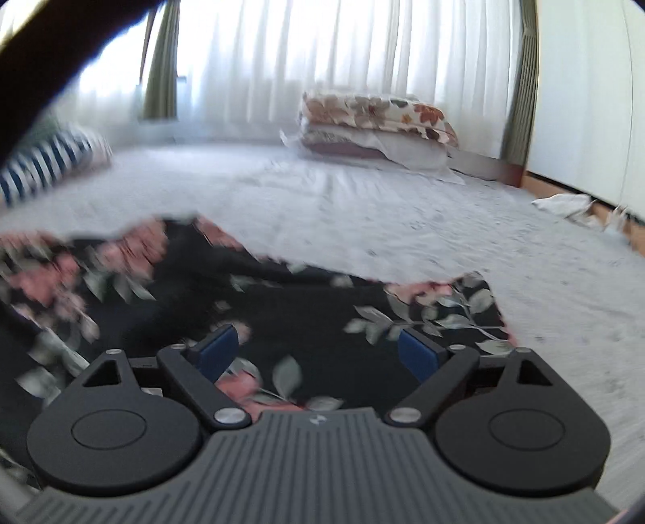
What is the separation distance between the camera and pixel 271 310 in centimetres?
23.3

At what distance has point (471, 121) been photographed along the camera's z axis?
1515 millimetres

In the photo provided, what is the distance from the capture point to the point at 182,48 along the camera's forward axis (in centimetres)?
136.6

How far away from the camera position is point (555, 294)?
330mm

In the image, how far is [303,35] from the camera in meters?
1.364

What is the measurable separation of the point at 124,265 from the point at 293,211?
307mm

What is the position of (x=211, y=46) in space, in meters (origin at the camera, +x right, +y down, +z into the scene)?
(-0.632, -1.232, 1.375)

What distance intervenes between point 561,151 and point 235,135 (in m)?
1.814

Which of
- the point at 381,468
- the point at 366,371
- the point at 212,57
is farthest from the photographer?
the point at 212,57

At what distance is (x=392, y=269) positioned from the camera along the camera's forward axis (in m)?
0.343

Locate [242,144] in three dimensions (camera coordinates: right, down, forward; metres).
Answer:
(-0.395, -0.574, 1.451)

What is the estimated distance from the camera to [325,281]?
0.916 ft

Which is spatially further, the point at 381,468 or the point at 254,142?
the point at 254,142

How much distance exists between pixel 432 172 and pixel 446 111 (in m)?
0.616

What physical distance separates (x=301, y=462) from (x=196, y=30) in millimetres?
2025

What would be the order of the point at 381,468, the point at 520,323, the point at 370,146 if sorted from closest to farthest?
the point at 381,468 → the point at 520,323 → the point at 370,146

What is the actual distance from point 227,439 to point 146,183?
0.714 meters

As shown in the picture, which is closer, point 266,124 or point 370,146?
point 370,146

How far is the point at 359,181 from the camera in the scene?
870 millimetres

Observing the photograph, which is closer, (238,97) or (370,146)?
(370,146)

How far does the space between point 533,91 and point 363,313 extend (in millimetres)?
1935

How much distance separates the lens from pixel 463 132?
60.79 inches

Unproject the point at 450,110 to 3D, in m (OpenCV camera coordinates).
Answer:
(0.771, -0.853, 1.502)
